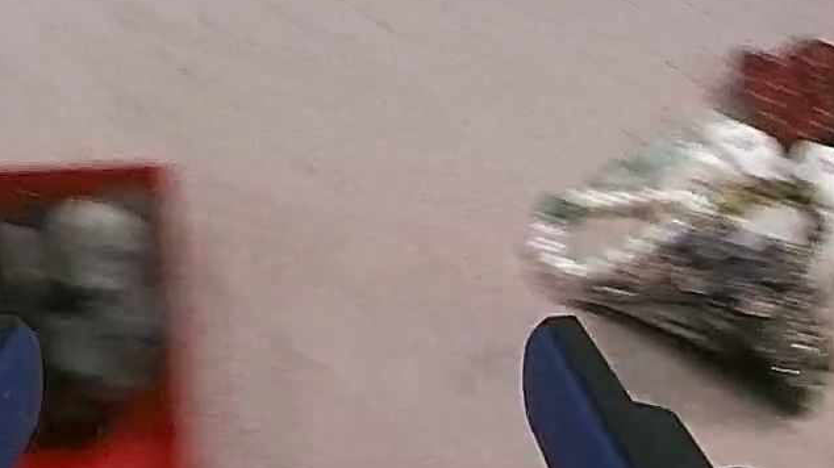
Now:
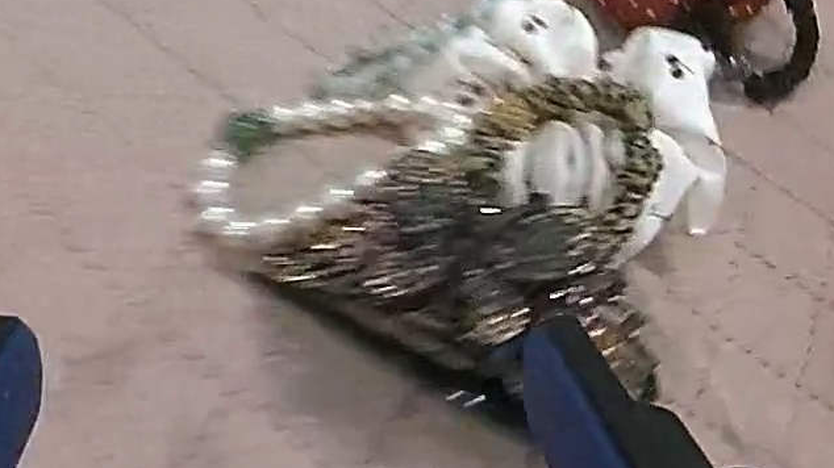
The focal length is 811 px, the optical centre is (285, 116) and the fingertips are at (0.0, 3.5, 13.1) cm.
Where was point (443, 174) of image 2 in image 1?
[710, 226]
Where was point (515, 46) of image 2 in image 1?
[723, 154]
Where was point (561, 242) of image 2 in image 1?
[786, 263]
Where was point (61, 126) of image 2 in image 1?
[425, 200]
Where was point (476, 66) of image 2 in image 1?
[701, 168]
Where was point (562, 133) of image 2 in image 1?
[761, 210]
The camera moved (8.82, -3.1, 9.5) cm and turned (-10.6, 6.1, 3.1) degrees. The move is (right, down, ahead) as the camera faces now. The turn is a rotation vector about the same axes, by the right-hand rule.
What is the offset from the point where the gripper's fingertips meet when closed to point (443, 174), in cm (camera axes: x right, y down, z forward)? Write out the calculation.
Match in image 1: (710, 226)
Lens distortion: too large to triangulate
Depth by eye ≈ 18.2 cm
Right of the camera = (x − centre x) × depth / focal length = (443 − 285) × 18.2 / 811 = 3.5 cm
Down from the camera = (y − centre y) × depth / focal length = (174 − 116) × 18.2 / 811 = 1.3 cm
Offset = (right, down, depth) − fingertips = (3.5, 1.3, 18.2) − (0.0, 3.5, 13.1) = (3.5, -2.2, 5.1) cm
Would closing now pinch that exact spot? no
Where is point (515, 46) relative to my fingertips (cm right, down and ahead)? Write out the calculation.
Match in image 1: (723, 154)
Lens distortion: too large to triangulate
Depth by eye ≈ 23.2 cm
Right of the camera ≈ 6.8 cm
Down from the camera ≈ -2.1 cm
Offset = (right, down, depth) − fingertips = (6.8, -2.1, 23.2) − (0.0, 3.5, 13.1) = (6.8, -5.6, 10.1) cm
Would closing now pinch that exact spot? no
